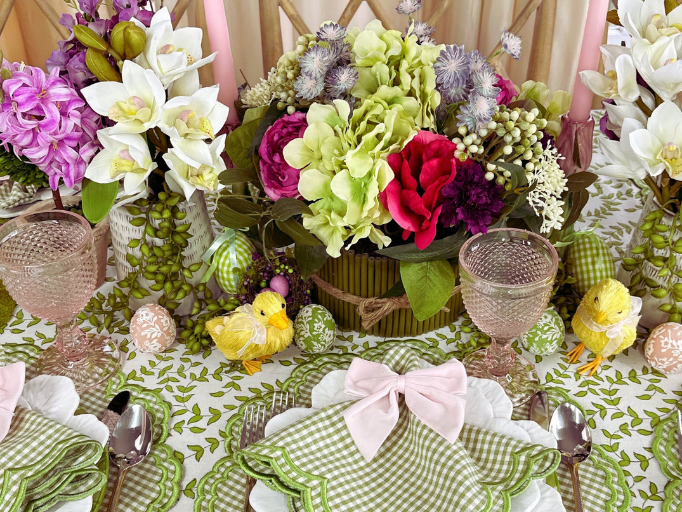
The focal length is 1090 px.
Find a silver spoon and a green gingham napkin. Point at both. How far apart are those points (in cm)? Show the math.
Silver spoon: at (572, 457), depth ≈ 105.9 cm
Green gingham napkin: at (397, 498), depth ≈ 95.1 cm
Difference in the image plane ≈ 17.4 cm
Depth difference = 105.9 − 95.1 = 10.8 cm
Total distance = √(difference in the image plane² + depth difference²) = √(17.4² + 10.8²) = 20.5 cm
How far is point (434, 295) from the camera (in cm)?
111.0
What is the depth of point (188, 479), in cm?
106.7
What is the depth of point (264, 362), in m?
1.205
